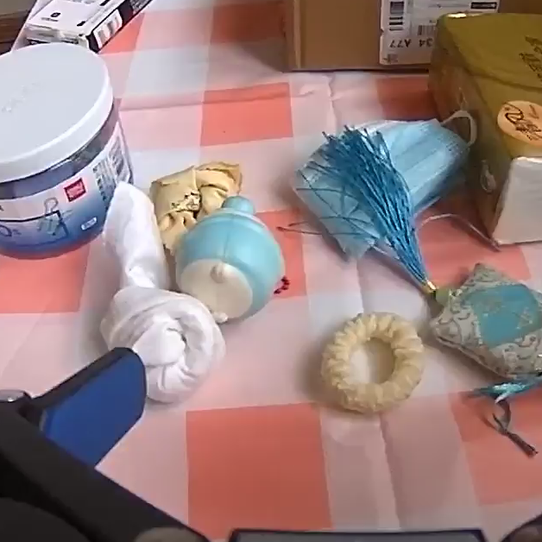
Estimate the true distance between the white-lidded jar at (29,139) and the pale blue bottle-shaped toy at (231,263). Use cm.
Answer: 11.4
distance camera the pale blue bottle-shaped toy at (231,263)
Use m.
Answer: 0.257
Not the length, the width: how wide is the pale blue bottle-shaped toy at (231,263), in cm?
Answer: 4.3
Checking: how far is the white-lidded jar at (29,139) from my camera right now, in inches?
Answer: 10.6
